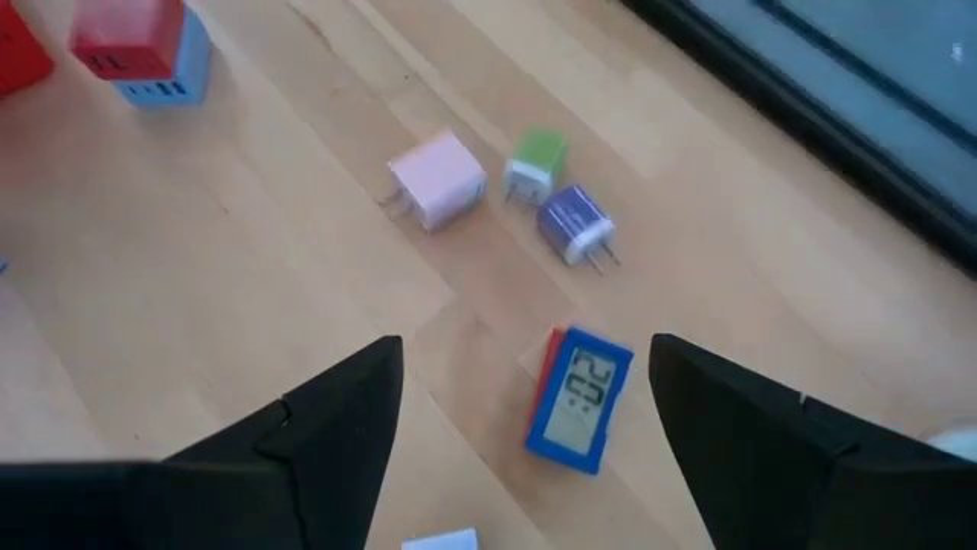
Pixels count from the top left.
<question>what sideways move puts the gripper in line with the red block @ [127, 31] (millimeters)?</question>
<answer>215mm left</answer>
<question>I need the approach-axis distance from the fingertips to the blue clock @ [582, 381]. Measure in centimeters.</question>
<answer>11.1cm</answer>
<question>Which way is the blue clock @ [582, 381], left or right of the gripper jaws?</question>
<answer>right</answer>
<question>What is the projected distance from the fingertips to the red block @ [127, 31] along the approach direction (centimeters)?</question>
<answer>21.3cm</answer>
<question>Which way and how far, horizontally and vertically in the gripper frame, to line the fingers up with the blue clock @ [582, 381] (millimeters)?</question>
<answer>36mm right, 79mm down</answer>
